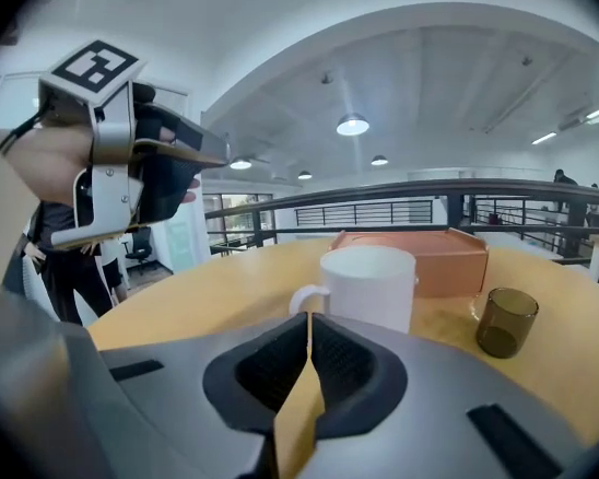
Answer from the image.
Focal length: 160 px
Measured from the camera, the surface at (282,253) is 0.56 m away.
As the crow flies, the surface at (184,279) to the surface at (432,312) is 0.51 m.
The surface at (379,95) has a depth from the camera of 2.69 m.
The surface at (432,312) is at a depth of 0.17 m.
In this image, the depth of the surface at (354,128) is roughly 2.16 m.
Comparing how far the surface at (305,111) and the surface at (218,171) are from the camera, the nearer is the surface at (305,111).
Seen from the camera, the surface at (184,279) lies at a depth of 0.38 m.
